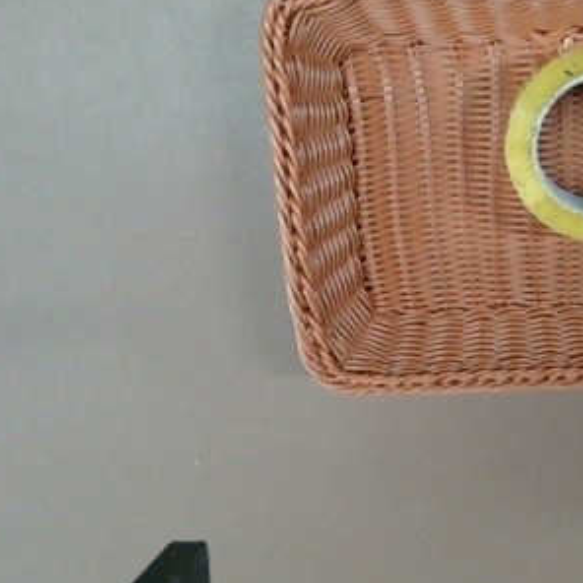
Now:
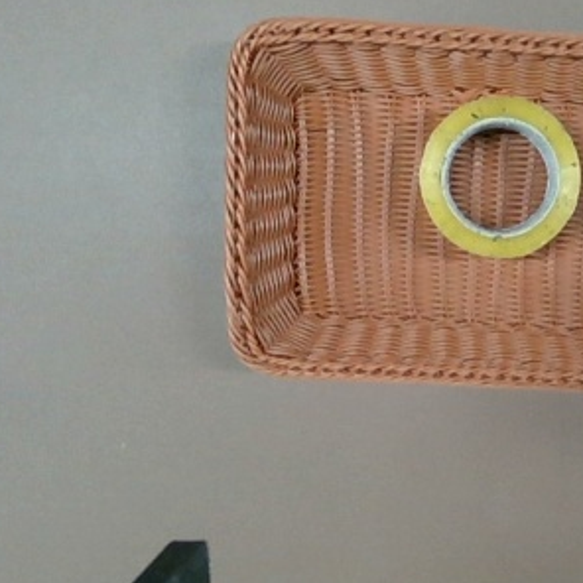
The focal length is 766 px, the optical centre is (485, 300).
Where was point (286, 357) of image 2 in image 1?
[367, 373]
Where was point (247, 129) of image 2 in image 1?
[292, 112]
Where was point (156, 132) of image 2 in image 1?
[183, 117]
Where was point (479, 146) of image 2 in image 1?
[568, 101]
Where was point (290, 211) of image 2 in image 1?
[350, 197]
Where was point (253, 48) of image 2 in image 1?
[288, 12]
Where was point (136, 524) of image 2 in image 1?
[223, 543]
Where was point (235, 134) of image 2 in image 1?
[279, 122]
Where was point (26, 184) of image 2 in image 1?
[45, 191]
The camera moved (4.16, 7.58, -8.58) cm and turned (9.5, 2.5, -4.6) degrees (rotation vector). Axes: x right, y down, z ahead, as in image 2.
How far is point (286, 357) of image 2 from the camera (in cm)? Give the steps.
Same point in image 1: (367, 373)
Lens distortion: small
Without the rotation = (367, 373) rotated by (-9.5, -2.5, 4.6) degrees = (318, 494)
Shift in y = 494 - 357 = 137 px
Pixels from centre = 494 - 300 = 194 px
Depth = (focal length · move down - pixels from centre · move ahead) / shift = (766 · 7.58 - 194 · (-8.58)) / 137 = (5806.28 - (-1664.52)) / 137 = 7470.8 / 137 = 54.5 cm
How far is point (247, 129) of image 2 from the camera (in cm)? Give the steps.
Same point in image 1: (292, 112)
Lens distortion: small
Without the rotation = (292, 112) rotated by (-9.5, -2.5, 4.6) degrees = (272, 225)
Shift in y = 225 - 129 = 96 px
Pixels from centre = 225 - 300 = -75 px
Depth = (focal length · move down - pixels from centre · move ahead) / shift = (766 · 7.58 - (-75) · (-8.58)) / 96 = (5806.28 - 643.5) / 96 = 5162.78 / 96 = 53.8 cm
